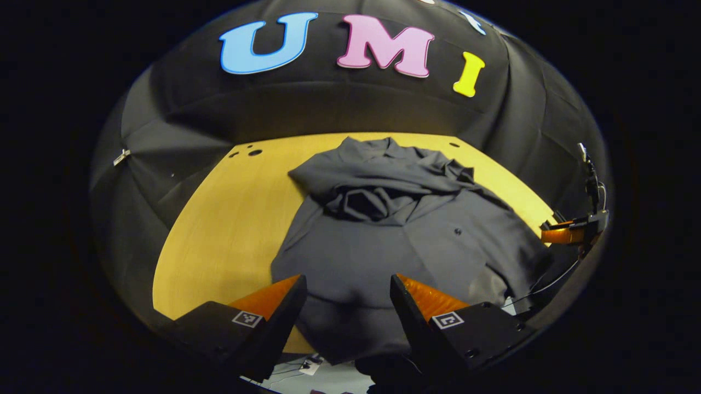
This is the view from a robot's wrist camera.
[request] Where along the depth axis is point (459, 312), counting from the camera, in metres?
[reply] Around 0.06 m.
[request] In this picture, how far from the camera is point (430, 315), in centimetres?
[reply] Around 7 cm.
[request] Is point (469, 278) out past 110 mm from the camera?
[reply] Yep.
